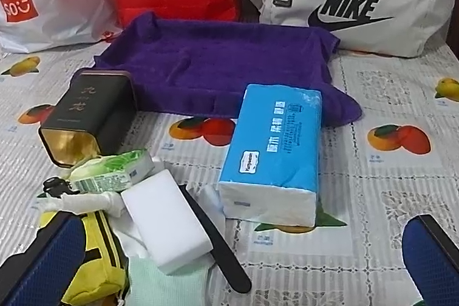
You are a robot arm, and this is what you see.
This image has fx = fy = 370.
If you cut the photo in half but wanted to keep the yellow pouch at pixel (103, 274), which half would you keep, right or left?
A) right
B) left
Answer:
B
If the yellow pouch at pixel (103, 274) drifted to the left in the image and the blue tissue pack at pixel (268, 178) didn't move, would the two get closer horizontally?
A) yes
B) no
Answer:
B
